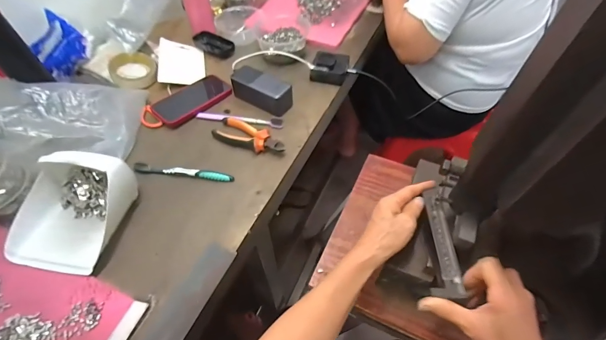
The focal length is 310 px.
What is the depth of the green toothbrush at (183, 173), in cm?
55.1
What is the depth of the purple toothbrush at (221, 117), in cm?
62.9
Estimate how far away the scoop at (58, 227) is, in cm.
47.1
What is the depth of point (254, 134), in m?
0.58
